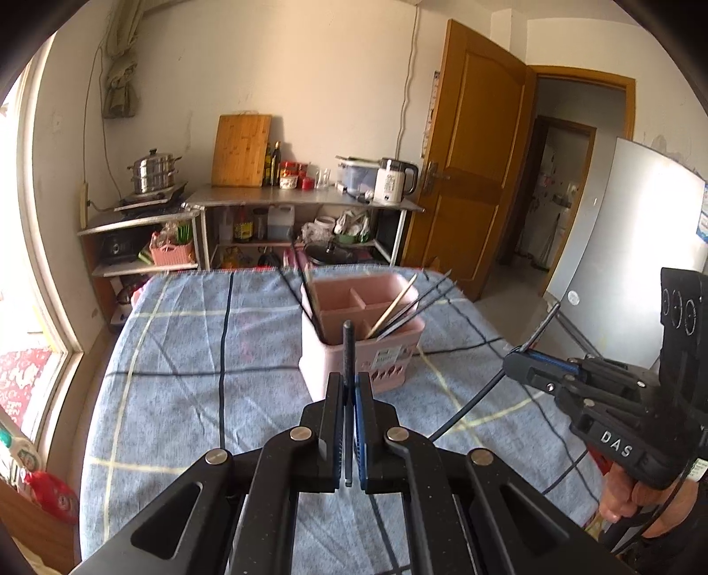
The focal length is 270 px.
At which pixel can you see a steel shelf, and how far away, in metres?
(305,201), 1.190 metres

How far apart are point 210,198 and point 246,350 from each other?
103.7cm

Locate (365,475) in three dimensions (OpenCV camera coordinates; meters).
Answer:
(0.004, 0.047, 0.067)

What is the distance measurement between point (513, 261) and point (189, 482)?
374.4cm

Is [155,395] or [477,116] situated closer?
[155,395]

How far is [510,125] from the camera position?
1212 mm

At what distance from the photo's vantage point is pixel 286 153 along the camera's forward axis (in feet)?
4.547

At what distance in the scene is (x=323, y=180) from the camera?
1.445 metres

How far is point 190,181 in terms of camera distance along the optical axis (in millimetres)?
1285

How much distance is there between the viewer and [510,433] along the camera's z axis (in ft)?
1.095

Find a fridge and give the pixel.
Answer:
(629, 230)

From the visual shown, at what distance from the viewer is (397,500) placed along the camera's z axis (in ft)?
0.827

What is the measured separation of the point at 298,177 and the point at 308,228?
1.049 ft

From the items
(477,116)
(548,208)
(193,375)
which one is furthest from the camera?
(548,208)

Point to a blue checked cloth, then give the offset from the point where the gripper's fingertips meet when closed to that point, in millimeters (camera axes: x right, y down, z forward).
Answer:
(185, 363), offset (-256, 49, 230)

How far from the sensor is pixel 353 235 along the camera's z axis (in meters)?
1.638

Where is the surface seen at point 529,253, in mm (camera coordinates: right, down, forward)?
(2474, -773, 3125)

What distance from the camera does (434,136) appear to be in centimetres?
120.7

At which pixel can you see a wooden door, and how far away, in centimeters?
[469, 177], 140.1 centimeters

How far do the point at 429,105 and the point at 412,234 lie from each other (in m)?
0.940

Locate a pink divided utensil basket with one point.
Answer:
[361,336]

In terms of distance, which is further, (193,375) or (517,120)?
(517,120)

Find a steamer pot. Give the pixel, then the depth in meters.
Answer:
[152,173], 0.934 meters
